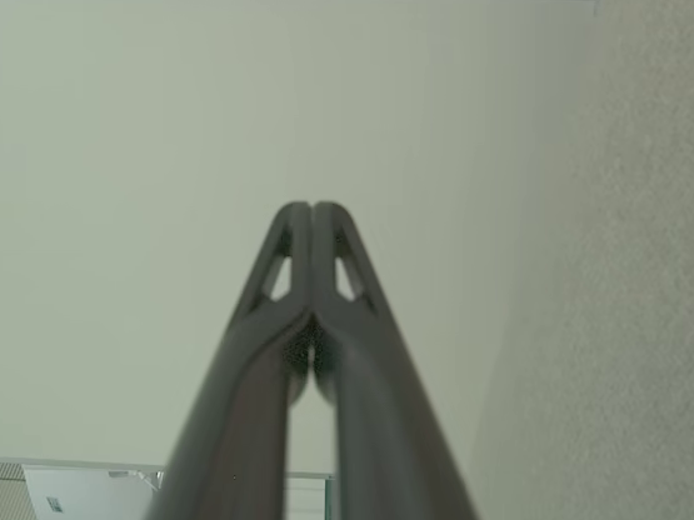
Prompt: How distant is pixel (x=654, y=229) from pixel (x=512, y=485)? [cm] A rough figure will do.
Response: I'd say 31cm.

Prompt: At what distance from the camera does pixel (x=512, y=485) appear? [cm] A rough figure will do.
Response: That's 51cm.

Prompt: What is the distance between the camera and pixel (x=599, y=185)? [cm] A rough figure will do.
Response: Maybe 33cm.

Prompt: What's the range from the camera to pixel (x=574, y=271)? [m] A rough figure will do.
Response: It's 0.37m away.

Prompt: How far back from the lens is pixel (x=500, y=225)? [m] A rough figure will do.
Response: The depth is 0.85m.

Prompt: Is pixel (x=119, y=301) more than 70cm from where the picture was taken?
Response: Yes

